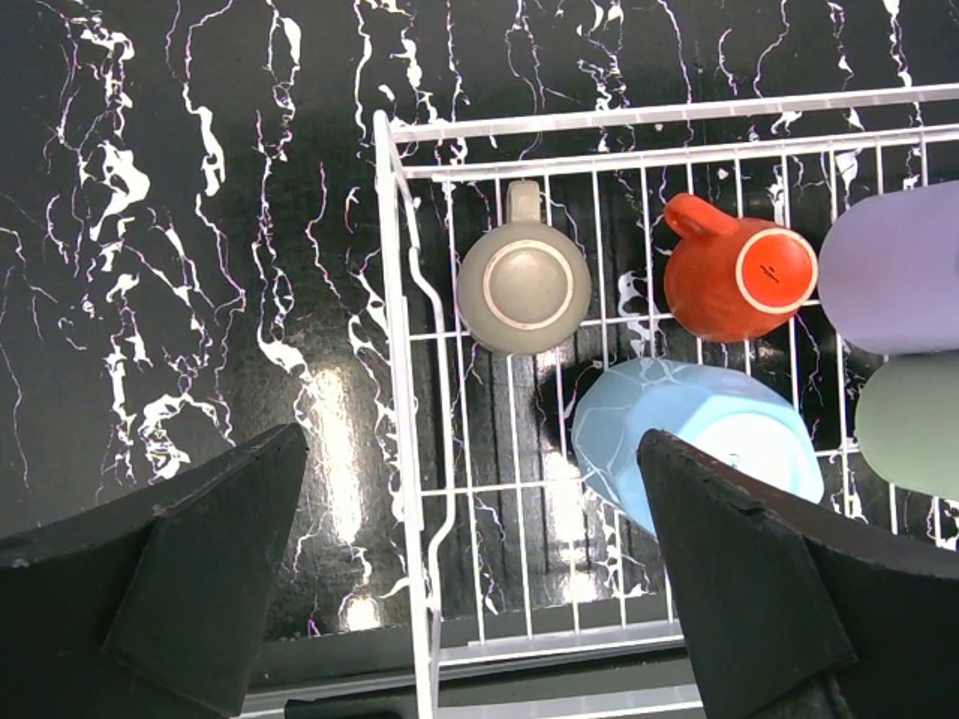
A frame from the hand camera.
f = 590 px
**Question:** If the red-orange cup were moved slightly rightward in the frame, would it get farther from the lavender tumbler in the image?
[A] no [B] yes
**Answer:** [A]

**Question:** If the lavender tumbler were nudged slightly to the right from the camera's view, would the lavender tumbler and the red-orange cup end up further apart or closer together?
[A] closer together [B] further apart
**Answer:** [B]

